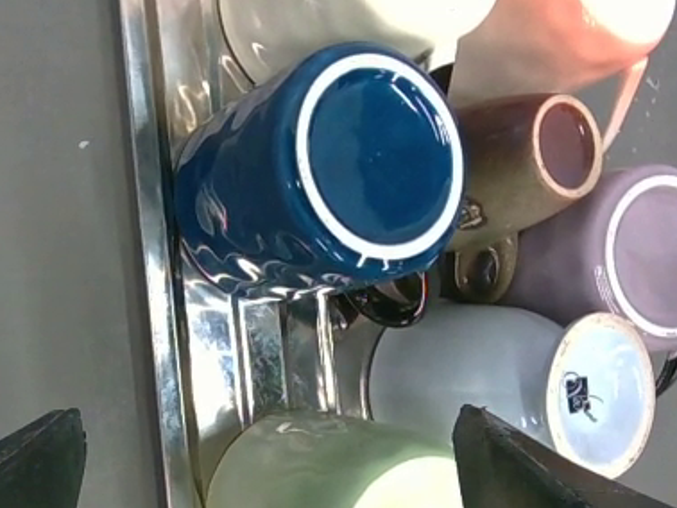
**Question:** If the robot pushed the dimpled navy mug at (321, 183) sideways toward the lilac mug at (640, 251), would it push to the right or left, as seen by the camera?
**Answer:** right

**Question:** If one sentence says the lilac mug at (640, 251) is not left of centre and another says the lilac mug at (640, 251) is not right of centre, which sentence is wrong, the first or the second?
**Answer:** the second

